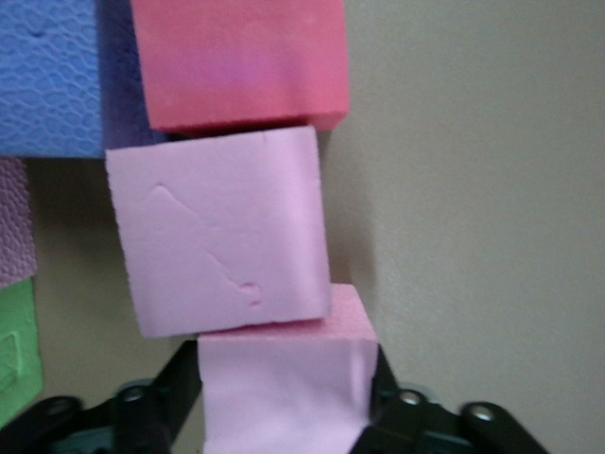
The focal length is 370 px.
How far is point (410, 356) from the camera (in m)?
0.184
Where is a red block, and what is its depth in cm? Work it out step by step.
Location: (236, 61)
Edge pixels: (141, 67), (347, 67)
Span in the image = 347 - 141 = 206 px
True span ~ 5.8 cm
Depth = focal length * true span / span in the image = 370 * 5.8 / 206 = 10.4 cm
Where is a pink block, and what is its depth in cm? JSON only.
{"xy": [284, 388], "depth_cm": 12.7}
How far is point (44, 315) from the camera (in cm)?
17.5
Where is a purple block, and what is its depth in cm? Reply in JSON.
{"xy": [13, 222], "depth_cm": 15.6}
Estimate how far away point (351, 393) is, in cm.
12.9
